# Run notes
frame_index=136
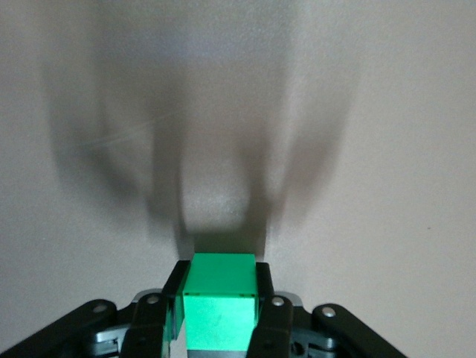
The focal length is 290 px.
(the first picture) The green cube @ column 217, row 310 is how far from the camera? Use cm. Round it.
Looks like 12 centimetres.
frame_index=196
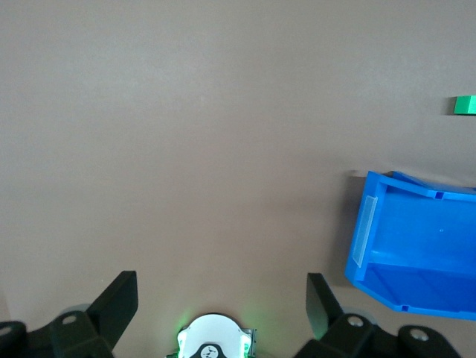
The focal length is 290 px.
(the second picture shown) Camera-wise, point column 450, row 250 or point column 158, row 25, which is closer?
Point column 158, row 25 is closer to the camera.
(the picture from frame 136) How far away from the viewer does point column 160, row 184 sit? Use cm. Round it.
Looks like 15 centimetres.
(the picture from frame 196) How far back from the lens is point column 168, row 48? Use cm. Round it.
Point column 168, row 48 sits about 58 centimetres away.
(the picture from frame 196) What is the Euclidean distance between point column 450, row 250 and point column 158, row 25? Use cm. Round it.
My estimate is 80 centimetres.
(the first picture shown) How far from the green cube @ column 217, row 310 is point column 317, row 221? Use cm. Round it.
About 7 centimetres, straight-line.
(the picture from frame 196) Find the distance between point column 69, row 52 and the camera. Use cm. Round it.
About 59 centimetres from the camera.
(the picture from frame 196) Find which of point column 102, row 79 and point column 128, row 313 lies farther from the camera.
Point column 102, row 79 is further.
